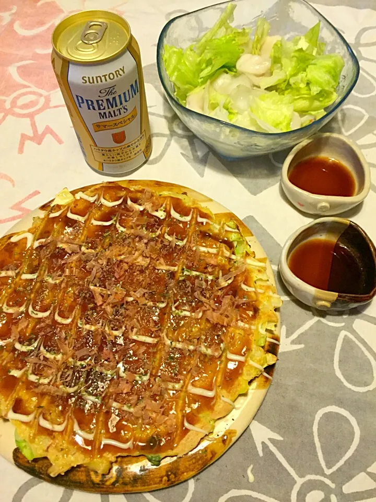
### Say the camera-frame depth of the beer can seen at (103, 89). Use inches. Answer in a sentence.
The beer can seen at (103, 89) appears at a camera distance of 17.4 inches.

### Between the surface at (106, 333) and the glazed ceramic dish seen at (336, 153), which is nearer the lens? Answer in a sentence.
The nearer to the camera, of the glazed ceramic dish seen at (336, 153) and the surface at (106, 333), is the surface at (106, 333).

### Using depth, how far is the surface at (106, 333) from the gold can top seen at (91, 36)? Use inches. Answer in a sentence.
As the crow flies, the surface at (106, 333) to the gold can top seen at (91, 36) is 8.8 inches.

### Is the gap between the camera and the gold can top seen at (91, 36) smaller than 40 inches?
yes

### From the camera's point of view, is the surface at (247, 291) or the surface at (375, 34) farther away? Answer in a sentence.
Between the surface at (375, 34) and the surface at (247, 291), the greater distance from the camera belongs to the surface at (375, 34).

